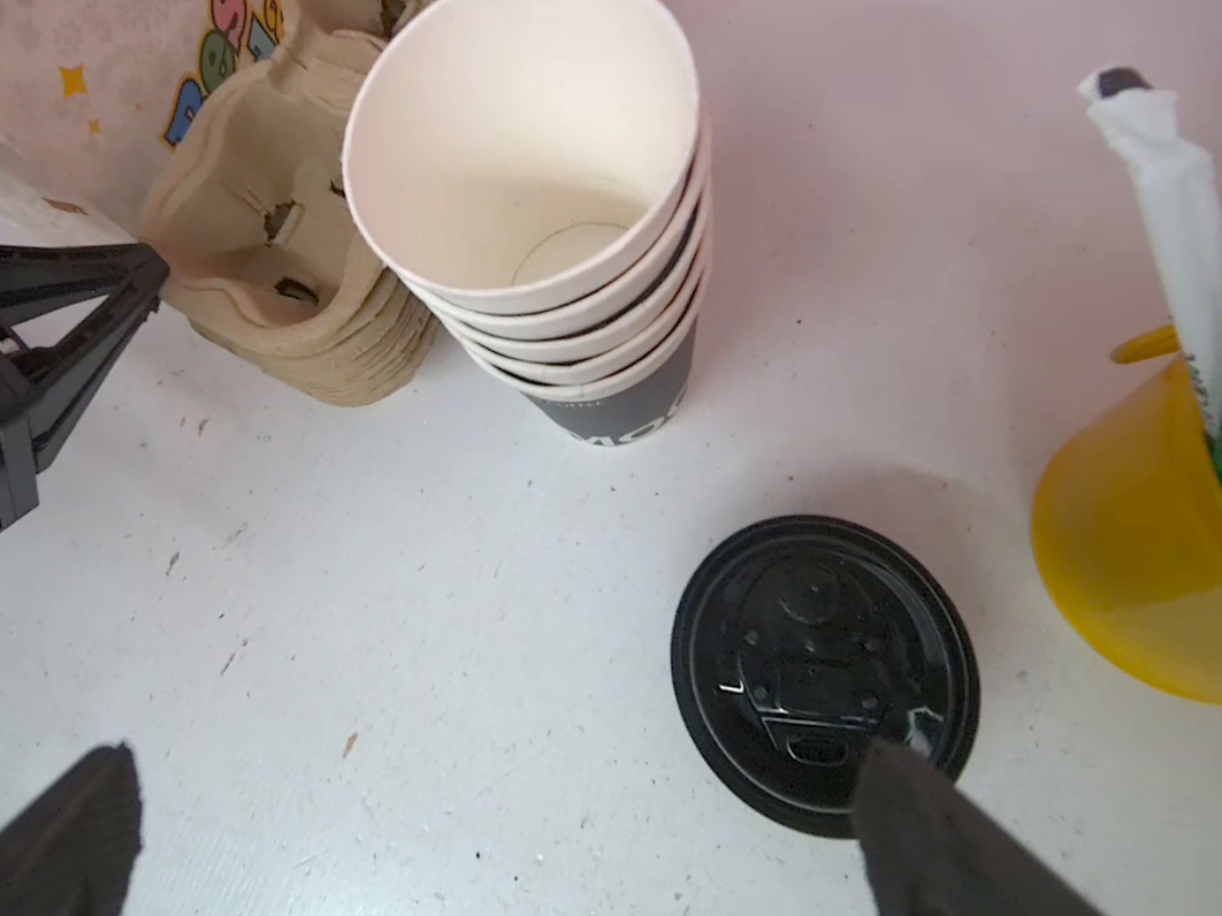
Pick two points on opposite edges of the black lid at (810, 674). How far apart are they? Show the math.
True size ≈ 9.2 cm
Edge pixels: (695, 740), (946, 597)
Size in the image = √((946 - 695)² + (740 - 597)²) = 289 px
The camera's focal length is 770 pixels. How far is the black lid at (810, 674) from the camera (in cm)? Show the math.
Distance from the camera = focal length · true size / size in the image = 770 · 9.2 / 289 = 24.5 cm
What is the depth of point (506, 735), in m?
0.310
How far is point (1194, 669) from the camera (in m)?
0.229
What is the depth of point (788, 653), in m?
0.268
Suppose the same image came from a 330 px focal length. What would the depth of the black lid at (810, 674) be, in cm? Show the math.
Distance from the camera = focal length · true size / size in the image = 330 · 9.2 / 289 = 10.5 cm
